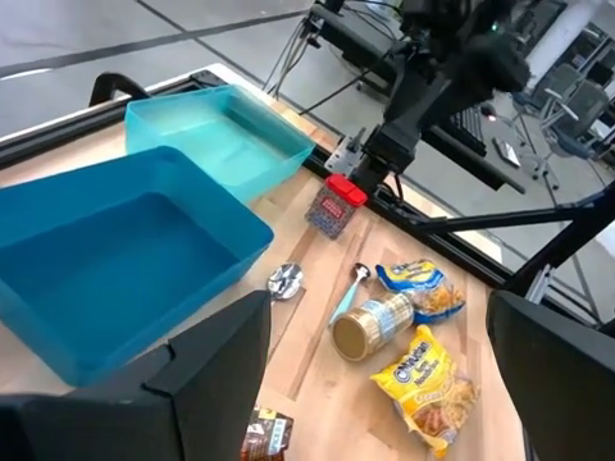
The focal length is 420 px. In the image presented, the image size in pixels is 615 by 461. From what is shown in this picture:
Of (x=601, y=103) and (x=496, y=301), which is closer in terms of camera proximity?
(x=496, y=301)

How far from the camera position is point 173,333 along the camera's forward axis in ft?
1.425

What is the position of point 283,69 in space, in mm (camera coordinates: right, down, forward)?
(-70, -495, 1293)

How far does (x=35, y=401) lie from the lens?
3.7 centimetres

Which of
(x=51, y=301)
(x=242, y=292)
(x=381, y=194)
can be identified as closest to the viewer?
(x=51, y=301)

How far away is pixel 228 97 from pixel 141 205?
0.313 metres

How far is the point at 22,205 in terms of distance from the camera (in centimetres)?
40.3

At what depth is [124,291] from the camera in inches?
17.48

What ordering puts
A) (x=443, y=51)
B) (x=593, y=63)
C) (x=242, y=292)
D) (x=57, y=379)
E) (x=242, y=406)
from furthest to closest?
(x=593, y=63) > (x=242, y=292) > (x=443, y=51) > (x=57, y=379) > (x=242, y=406)

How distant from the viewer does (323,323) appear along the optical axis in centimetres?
53.2

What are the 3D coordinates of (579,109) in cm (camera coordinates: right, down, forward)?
(307.4, -137.1, 440.9)

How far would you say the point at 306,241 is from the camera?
63.5cm

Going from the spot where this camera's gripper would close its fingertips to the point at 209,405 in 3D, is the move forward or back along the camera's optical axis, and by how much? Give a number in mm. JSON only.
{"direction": "back", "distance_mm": 37}

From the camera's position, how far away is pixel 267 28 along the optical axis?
3.735 meters

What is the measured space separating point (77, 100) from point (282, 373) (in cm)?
195.4

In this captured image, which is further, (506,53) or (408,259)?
(408,259)

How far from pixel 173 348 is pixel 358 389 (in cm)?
44.8

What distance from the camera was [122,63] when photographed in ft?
7.643

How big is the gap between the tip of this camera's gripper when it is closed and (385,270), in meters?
0.530

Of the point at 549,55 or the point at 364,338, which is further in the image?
the point at 549,55

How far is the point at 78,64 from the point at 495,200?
9.556ft

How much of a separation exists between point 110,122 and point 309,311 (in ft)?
1.276

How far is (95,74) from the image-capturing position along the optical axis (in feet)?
7.076

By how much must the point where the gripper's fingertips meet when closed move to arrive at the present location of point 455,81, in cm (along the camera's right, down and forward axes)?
(12.7, -16.9, 29.4)

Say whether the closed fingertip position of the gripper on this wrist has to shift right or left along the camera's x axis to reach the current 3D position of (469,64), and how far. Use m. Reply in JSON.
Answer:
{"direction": "right", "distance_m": 0.135}

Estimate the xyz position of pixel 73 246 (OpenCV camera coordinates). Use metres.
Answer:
(-0.242, 0.017, 0.453)

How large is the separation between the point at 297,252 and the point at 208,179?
165 mm
